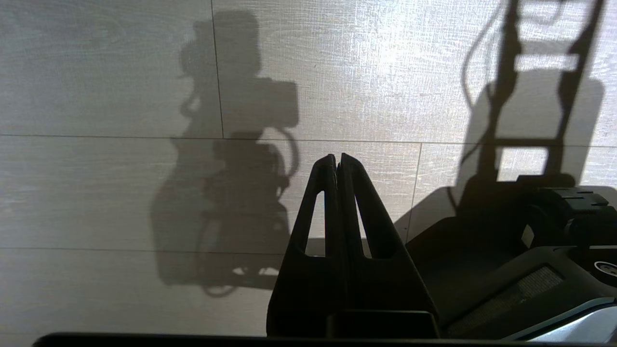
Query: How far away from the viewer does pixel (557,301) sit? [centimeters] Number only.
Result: 26.0
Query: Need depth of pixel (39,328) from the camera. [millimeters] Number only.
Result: 609
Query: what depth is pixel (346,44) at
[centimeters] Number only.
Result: 40.0
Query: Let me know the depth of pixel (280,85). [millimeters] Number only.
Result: 421
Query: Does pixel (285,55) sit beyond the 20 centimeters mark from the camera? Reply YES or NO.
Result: YES
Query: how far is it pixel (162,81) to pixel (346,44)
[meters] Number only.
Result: 0.250
